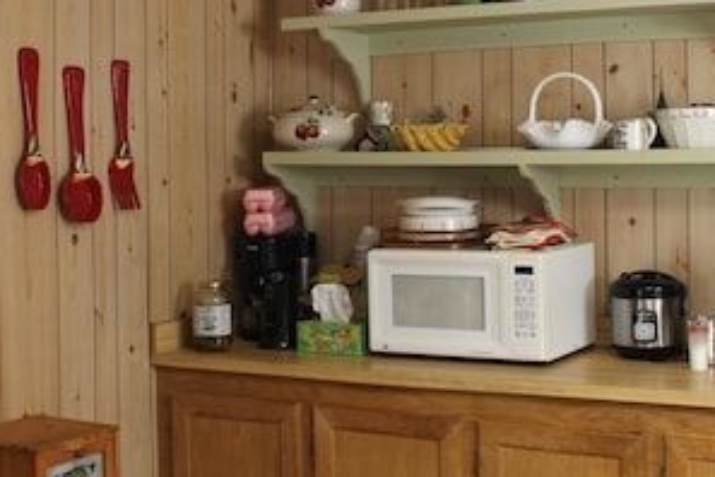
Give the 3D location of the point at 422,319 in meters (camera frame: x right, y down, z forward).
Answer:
(0.18, 0.22, 3.71)

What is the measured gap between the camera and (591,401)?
330 centimetres

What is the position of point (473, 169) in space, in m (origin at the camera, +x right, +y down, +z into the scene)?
(0.35, -0.21, 4.05)

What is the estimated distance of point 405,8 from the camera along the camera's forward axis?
13.6ft

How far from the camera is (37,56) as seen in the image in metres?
3.39

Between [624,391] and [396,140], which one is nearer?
[624,391]

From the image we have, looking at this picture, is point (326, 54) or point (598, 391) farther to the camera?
point (326, 54)

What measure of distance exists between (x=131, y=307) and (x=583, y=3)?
1.53 m

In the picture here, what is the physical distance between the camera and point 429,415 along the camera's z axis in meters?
3.52

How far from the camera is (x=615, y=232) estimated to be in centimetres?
389

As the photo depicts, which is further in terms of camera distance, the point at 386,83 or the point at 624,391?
the point at 386,83

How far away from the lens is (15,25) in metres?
3.34

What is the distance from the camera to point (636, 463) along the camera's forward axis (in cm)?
327

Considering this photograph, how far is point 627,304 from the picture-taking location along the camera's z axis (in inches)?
141

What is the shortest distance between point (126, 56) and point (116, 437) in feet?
3.52

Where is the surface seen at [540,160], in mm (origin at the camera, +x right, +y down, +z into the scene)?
(506, -217, 3673)

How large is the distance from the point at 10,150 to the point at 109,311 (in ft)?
1.97

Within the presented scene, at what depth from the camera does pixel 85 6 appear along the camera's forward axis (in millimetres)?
3577

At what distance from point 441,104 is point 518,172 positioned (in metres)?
0.38

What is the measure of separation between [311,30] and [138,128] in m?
0.65

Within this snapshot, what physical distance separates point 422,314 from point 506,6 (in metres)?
0.89
